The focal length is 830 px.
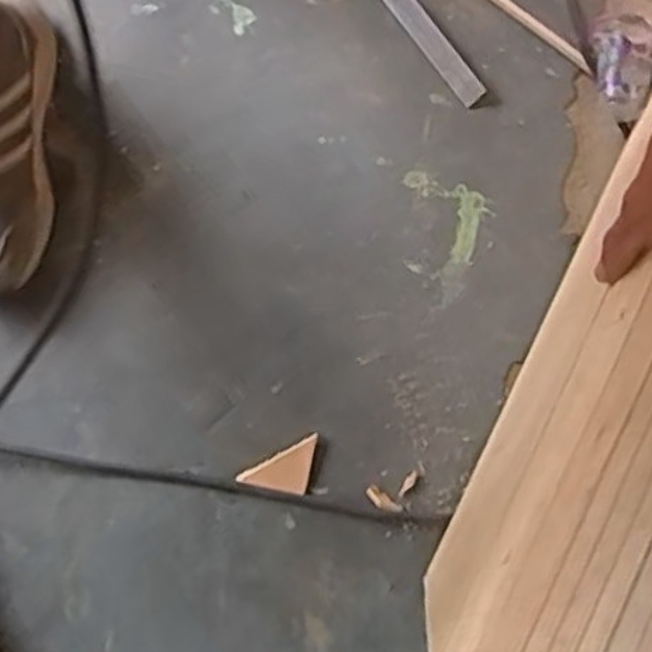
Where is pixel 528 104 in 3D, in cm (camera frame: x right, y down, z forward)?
(19.7, -21.6, 77.4)

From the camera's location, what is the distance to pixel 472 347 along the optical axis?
30.00 inches

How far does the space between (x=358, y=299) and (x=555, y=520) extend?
390mm

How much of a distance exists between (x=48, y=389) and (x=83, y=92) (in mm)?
283

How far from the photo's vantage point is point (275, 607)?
2.514 feet

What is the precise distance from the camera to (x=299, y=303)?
0.791 m

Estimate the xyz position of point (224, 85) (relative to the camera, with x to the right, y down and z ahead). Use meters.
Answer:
(-0.098, -0.239, 0.818)

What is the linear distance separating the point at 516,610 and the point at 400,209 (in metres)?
0.445

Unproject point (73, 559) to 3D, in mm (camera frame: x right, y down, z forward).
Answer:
(-216, 201, 786)

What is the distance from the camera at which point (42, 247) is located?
2.568ft

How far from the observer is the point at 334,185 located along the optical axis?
2.615 ft

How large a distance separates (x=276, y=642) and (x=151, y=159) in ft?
1.494

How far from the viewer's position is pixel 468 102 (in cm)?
78.1

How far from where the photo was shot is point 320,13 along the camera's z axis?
812mm

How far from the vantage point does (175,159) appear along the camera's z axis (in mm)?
816

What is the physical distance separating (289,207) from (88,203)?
0.190 m

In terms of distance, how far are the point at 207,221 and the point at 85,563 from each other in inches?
12.68

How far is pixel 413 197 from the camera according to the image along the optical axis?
30.89 inches
